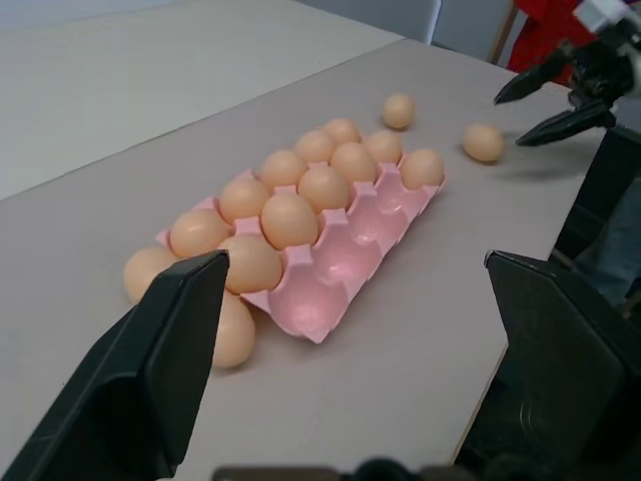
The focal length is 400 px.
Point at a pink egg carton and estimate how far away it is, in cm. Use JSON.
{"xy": [326, 273], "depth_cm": 27.0}
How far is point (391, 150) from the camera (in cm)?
36.0
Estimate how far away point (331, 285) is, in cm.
25.7
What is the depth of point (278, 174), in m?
0.31
